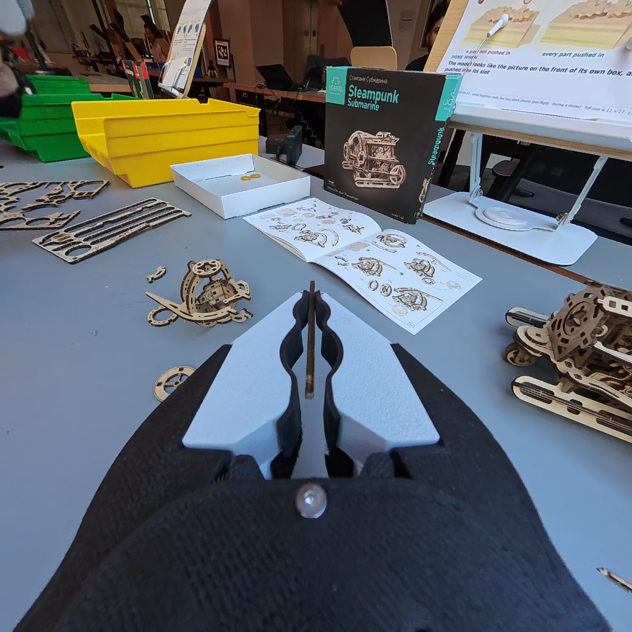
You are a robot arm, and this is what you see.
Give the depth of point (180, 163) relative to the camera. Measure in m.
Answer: 0.493 m or so.
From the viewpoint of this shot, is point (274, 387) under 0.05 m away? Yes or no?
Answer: No
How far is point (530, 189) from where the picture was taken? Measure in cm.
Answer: Somewhere near 100.8 cm.
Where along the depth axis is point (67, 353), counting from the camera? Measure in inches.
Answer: About 8.2 in.
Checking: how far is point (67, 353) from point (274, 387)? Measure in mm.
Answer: roughly 225 mm
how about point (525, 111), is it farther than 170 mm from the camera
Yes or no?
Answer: Yes
